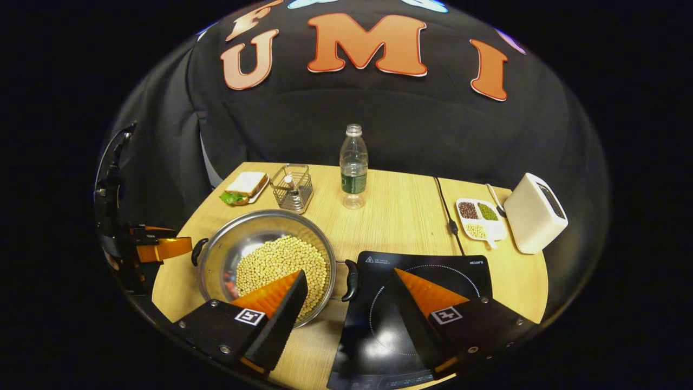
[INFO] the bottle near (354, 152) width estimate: 5.7 cm
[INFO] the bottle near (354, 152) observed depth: 33.9 cm
